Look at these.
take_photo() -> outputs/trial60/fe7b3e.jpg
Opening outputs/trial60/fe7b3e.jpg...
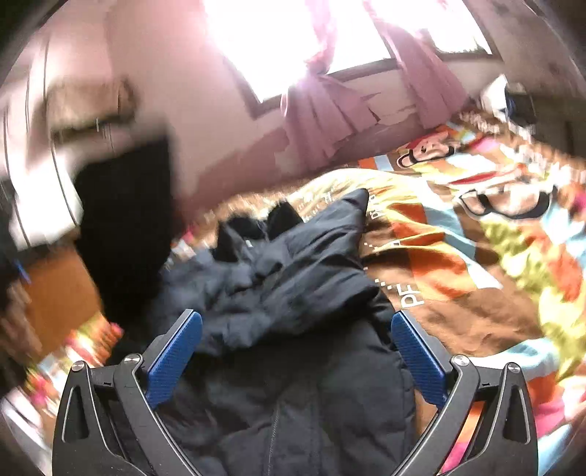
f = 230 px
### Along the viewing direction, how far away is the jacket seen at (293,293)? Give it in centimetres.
About 24.2 cm from the camera.

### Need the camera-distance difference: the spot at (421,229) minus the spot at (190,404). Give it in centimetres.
The spot at (421,229) is farther by 11.0 cm.

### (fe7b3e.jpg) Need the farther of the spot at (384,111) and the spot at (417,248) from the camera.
The spot at (384,111) is further.

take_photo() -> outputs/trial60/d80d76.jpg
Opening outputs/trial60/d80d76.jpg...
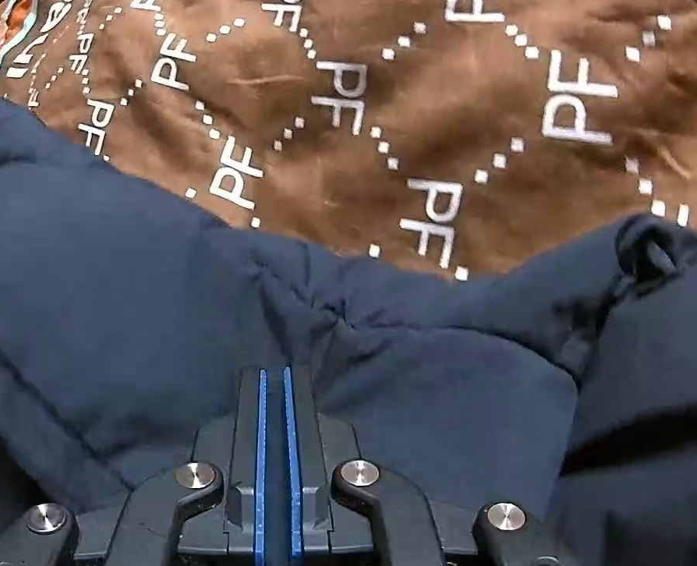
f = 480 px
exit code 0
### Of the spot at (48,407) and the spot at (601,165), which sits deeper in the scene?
The spot at (601,165) is the farther one.

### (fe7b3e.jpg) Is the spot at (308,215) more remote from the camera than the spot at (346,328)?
Yes

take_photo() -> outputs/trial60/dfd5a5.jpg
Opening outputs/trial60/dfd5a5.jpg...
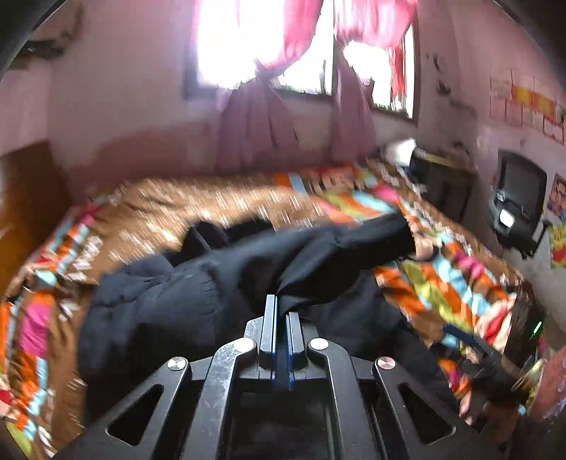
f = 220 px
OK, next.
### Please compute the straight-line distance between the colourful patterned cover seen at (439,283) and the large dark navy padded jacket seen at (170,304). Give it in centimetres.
Somewhere around 69.9 cm.

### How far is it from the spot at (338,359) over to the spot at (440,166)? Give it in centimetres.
The distance is about 172.8 cm.

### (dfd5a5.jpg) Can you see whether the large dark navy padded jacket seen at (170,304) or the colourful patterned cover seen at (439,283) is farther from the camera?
The farther one is the colourful patterned cover.

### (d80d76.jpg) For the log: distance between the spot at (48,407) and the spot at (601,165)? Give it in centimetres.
Looks like 17.9 cm.

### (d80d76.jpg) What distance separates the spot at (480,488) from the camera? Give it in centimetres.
Maybe 10.1 cm.

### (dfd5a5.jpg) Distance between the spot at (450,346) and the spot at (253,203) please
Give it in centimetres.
About 63.1 cm.

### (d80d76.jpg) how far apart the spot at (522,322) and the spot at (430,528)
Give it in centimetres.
That's roughly 6.7 cm.

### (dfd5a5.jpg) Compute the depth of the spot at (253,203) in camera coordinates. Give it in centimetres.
65.4 cm.

